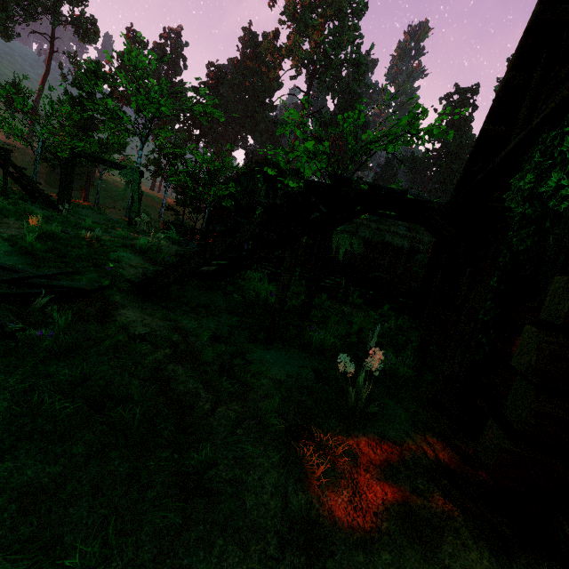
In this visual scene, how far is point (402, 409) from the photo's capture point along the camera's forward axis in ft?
9.84

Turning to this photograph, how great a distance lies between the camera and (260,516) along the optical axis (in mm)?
1714

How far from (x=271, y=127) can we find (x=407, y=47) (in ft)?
170

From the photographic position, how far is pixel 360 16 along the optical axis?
1807 inches

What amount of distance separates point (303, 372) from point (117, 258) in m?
5.66

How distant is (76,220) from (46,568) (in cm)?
1582

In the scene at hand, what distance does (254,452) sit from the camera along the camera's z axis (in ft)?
6.74

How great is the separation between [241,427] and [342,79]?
221ft

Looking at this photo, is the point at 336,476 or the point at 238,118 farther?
the point at 238,118

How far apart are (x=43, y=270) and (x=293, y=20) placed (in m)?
61.3

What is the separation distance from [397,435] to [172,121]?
57.9 metres

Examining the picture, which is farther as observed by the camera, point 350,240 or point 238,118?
point 238,118

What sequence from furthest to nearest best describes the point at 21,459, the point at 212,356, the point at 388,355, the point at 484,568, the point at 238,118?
the point at 238,118, the point at 388,355, the point at 212,356, the point at 21,459, the point at 484,568

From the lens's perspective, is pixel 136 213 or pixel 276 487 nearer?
pixel 276 487

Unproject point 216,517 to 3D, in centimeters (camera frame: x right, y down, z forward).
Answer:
(-40, 136, 166)

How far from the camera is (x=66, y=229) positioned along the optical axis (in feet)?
29.3

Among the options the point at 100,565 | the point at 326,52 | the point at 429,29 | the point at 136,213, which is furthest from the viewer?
the point at 429,29

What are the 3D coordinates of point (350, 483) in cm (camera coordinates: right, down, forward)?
(48, 144, 205)

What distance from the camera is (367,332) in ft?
17.4

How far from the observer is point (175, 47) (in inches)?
2175

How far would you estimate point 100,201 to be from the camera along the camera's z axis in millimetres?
34281

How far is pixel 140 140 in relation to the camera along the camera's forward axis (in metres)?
24.5

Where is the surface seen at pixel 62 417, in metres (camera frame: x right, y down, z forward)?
(-1.57, 0.94, 2.02)
